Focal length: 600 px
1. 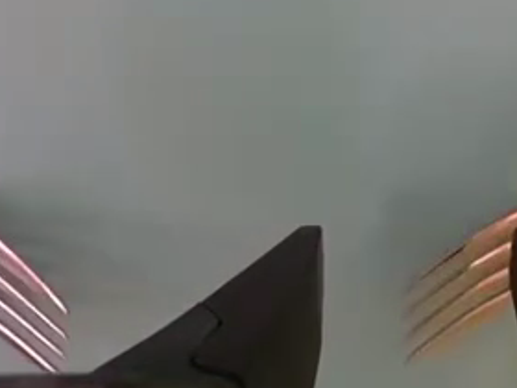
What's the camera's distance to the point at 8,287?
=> approximately 12.8 cm
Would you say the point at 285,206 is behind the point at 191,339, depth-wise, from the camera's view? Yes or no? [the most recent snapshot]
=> yes
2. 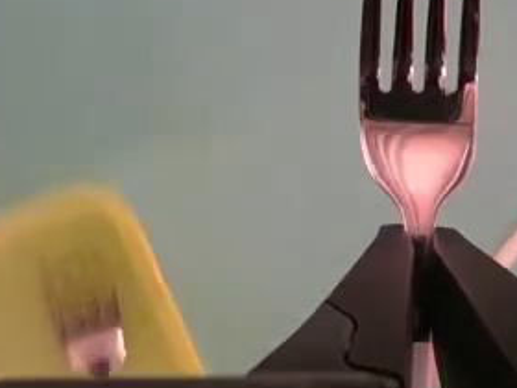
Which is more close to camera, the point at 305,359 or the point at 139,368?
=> the point at 305,359
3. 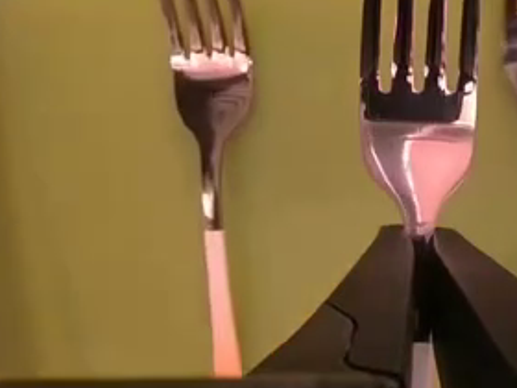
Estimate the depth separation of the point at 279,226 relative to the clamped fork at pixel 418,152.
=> approximately 5.5 cm
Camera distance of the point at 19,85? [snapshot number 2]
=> approximately 25.2 cm
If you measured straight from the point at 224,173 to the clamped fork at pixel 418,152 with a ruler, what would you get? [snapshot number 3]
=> approximately 6.7 cm
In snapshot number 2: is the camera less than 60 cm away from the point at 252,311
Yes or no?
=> yes
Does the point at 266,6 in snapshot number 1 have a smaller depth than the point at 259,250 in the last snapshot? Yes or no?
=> yes
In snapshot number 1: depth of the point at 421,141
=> approximately 10.9 cm
